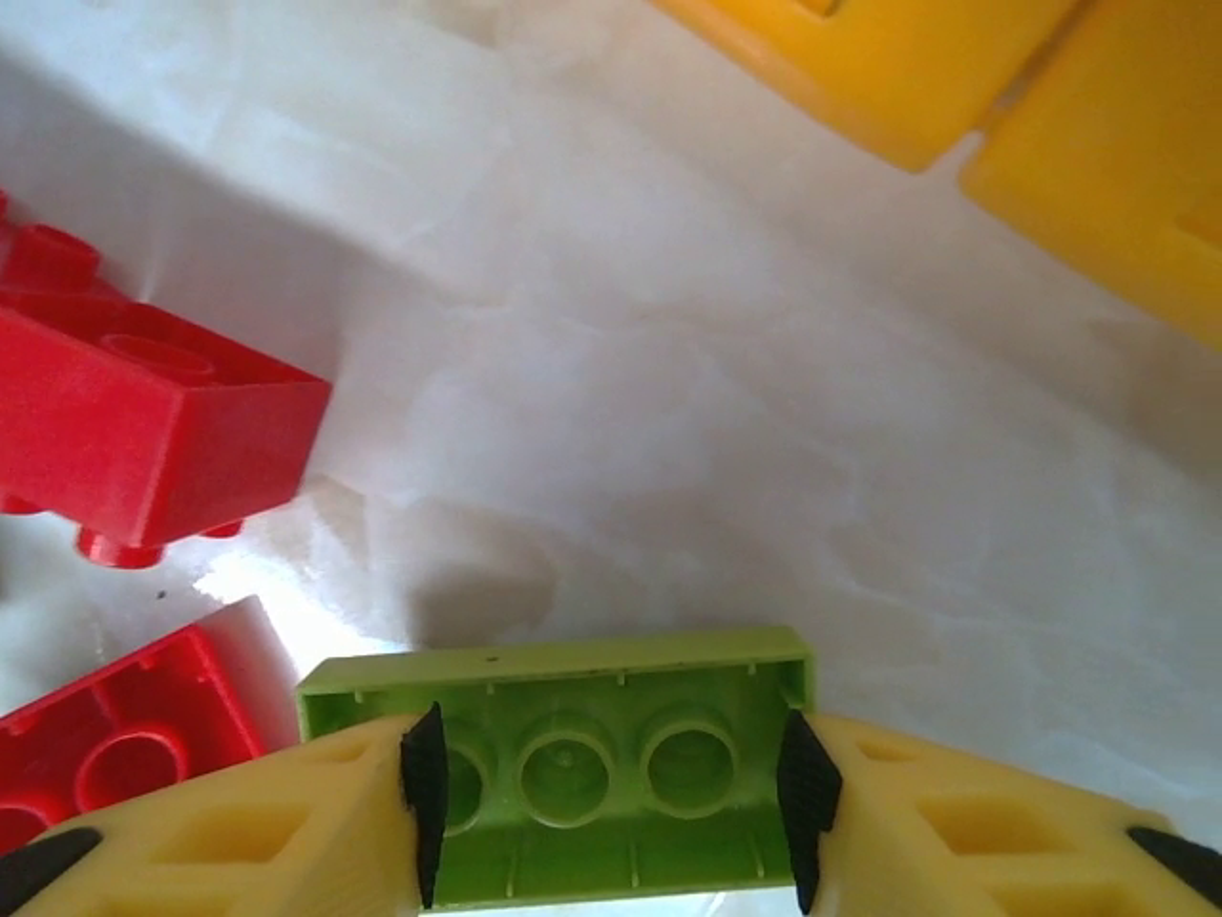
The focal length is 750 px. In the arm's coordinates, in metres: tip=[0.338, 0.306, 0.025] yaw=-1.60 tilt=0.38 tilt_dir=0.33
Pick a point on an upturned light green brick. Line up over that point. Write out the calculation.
Upturned light green brick: at (575, 690)
Going straight down, the gripper lands at: (621, 734)
Offset right in the picture ≈ -0.006 m
Offset up in the picture ≈ 0.005 m
Picture right, in the arm's axes = (cos(yaw), sin(yaw)) = (cos(-1.60), sin(-1.60)) = (-0.029, -1.000)
Picture up, in the arm's axes = (-sin(yaw), cos(yaw)) = (1.000, -0.029)
Move = offset right × picture right + offset up × picture up = -0.006 × (-0.029, -1.000) + 0.005 × (1.000, -0.029) = (0.005, 0.006) m
Target = tip + move = (0.338, 0.306) + (0.005, 0.006) = (0.343, 0.312) m
Length of the move = √(0.005² + 0.006²) = 0.008 m
Lined up before the move (within 0.02 m)? 0.008 < 0.02, so yes
